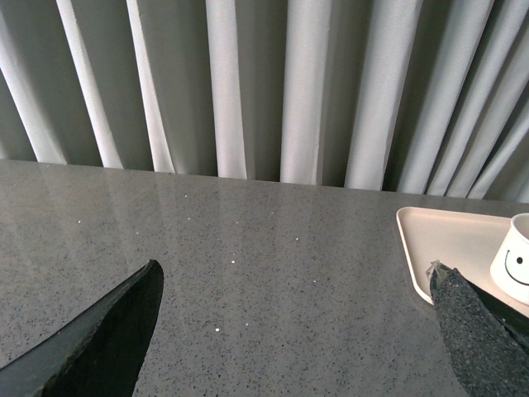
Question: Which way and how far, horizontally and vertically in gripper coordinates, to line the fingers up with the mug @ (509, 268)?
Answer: right 11.7 in and down 8.0 in

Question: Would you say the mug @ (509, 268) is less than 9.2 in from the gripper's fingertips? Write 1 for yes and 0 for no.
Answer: 0

